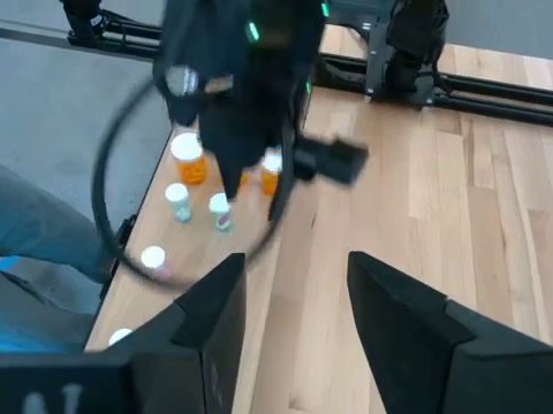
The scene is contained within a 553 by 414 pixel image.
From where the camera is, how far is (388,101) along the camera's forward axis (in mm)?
702

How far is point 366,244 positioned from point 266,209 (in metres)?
0.16

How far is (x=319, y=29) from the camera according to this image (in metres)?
0.27

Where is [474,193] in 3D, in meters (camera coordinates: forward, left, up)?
(0.611, -0.320, 0.022)

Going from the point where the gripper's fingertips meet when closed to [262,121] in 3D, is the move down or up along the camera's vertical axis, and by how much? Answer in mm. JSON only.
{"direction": "up", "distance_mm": 79}

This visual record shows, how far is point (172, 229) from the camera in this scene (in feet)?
1.64

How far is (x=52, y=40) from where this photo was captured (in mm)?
1950

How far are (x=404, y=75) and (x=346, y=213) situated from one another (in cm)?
28.5

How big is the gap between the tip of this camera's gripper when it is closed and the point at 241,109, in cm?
18.6

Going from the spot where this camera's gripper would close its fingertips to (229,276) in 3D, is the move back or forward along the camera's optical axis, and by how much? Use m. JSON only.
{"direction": "back", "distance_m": 0.022}

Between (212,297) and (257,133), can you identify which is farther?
(257,133)

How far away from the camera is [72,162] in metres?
1.57

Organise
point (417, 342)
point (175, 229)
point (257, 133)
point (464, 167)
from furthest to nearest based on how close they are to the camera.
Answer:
point (464, 167)
point (175, 229)
point (257, 133)
point (417, 342)

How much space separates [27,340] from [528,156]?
104.6 cm

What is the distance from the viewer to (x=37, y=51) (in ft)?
6.25

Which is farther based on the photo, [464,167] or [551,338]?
[464,167]

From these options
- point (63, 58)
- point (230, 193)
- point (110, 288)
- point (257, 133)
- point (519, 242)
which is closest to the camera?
point (257, 133)

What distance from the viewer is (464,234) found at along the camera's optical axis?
0.57 m

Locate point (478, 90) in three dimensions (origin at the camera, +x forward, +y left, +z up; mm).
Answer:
(712, -384, 222)

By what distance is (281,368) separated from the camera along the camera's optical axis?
46.4 centimetres

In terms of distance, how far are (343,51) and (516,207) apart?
16.96 inches

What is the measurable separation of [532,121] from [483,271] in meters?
0.34

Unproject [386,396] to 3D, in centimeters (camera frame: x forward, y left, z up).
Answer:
(8.3, -2.4, -4.2)

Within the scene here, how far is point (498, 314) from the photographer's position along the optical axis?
1.689ft

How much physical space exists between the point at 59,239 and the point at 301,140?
0.77 meters

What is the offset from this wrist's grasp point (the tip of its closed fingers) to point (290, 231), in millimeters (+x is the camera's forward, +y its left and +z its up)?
(448, -13, -19)

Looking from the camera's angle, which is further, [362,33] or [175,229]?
[362,33]
